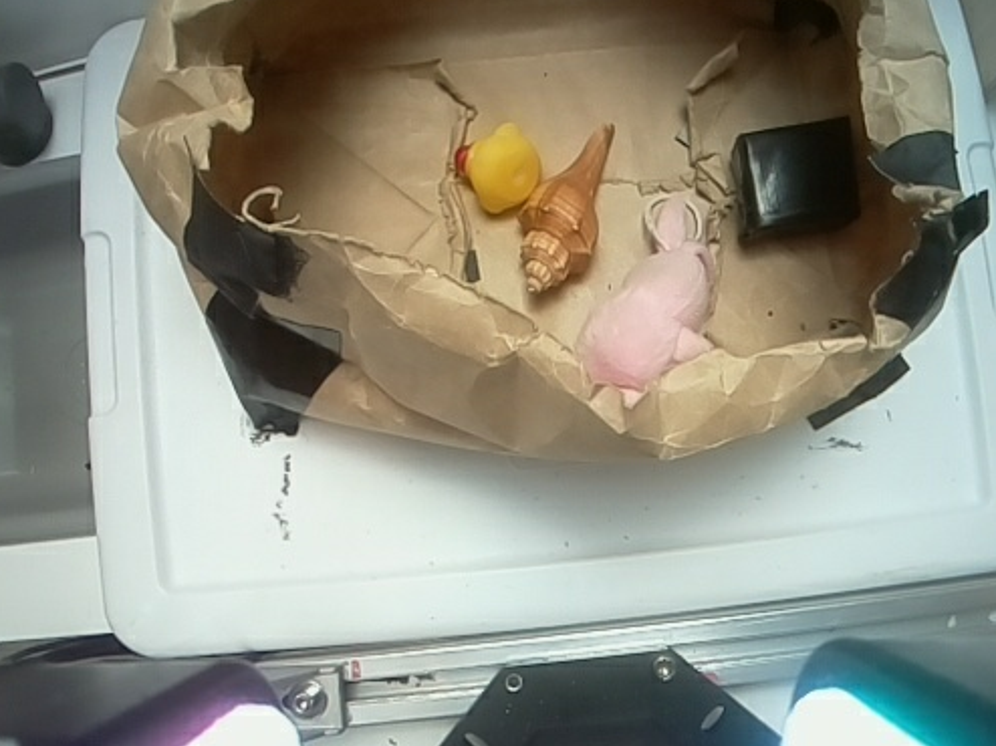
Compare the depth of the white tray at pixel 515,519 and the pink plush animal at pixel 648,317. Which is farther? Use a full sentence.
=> Between the white tray at pixel 515,519 and the pink plush animal at pixel 648,317, the more distant from the lens is the white tray.
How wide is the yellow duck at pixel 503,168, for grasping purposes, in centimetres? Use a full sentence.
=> The real width of the yellow duck at pixel 503,168 is roughly 3.3 cm.
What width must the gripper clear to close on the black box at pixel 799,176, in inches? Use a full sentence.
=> To fit around the black box at pixel 799,176, the fingers should spread 2.0 in.
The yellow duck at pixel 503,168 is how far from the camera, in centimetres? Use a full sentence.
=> From the viewpoint of this photo, the yellow duck at pixel 503,168 is 27.7 cm away.
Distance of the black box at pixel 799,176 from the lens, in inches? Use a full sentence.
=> Seen from the camera, the black box at pixel 799,176 lies at a depth of 10.4 in.
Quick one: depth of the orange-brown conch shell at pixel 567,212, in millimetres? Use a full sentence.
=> The distance between the lens and the orange-brown conch shell at pixel 567,212 is 275 mm.
